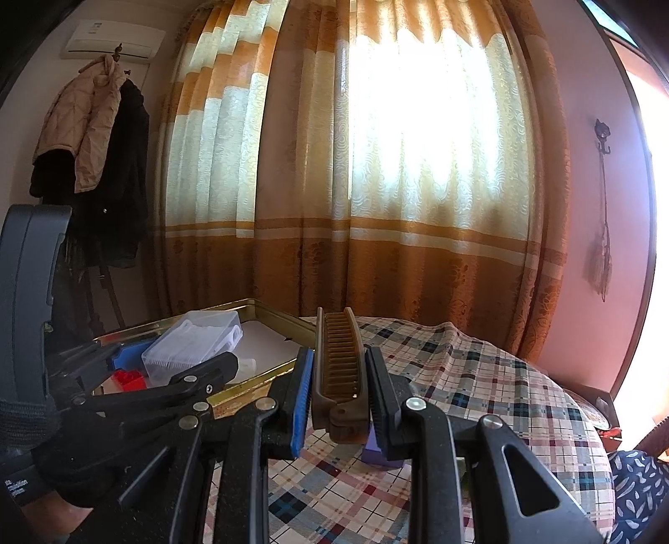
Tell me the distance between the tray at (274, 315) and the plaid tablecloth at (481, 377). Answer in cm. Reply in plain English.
The real-world distance between the tray at (274, 315) and the plaid tablecloth at (481, 377) is approximately 32.0 cm.
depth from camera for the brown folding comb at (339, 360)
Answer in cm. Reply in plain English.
The brown folding comb at (339, 360) has a depth from the camera of 11.4 cm.
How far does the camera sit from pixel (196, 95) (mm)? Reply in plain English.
Pixel (196, 95) lies at roughly 974 mm from the camera.
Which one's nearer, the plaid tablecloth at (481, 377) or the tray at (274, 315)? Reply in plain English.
Of the plaid tablecloth at (481, 377) and the tray at (274, 315), the shallower in depth is the plaid tablecloth.
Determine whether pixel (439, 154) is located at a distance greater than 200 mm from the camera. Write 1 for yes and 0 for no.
1
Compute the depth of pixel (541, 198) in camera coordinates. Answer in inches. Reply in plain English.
The camera is separated from pixel (541, 198) by 17.4 in.
